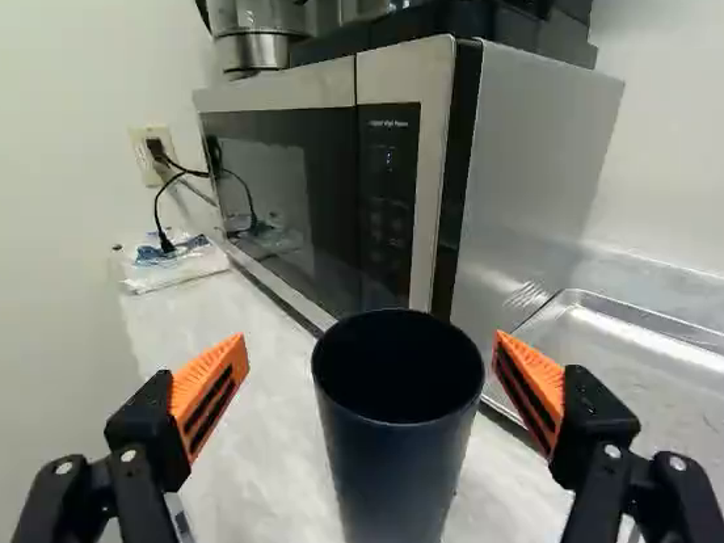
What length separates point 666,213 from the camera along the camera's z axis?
16.79 inches

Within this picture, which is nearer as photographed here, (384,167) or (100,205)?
(384,167)

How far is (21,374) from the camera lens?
1.961ft

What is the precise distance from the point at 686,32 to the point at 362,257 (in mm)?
495

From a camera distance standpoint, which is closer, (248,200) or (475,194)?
(475,194)

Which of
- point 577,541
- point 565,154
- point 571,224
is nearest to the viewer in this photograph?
point 577,541

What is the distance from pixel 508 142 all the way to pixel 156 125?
0.666m

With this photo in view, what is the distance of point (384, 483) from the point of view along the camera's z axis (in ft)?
0.464

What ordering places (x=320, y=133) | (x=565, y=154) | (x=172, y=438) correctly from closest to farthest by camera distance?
(x=172, y=438) → (x=320, y=133) → (x=565, y=154)

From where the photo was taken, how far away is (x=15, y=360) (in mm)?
584

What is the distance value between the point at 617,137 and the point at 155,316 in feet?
2.473

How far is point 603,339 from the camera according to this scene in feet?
1.399

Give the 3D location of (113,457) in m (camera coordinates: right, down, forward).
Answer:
(-0.081, 0.061, 0.100)

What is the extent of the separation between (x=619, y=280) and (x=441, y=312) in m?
0.399

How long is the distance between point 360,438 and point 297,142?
0.921ft

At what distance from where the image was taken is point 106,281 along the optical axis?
2.093 feet

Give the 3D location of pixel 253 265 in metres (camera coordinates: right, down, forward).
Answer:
(-0.186, -0.010, 0.536)

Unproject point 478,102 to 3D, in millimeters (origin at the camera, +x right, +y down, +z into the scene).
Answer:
(74, -108, 196)

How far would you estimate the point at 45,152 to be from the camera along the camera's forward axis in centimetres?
52.8

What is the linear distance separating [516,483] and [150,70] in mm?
832

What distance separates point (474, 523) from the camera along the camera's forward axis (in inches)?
9.01

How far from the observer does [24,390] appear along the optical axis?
608 mm

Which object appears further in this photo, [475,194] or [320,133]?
[320,133]
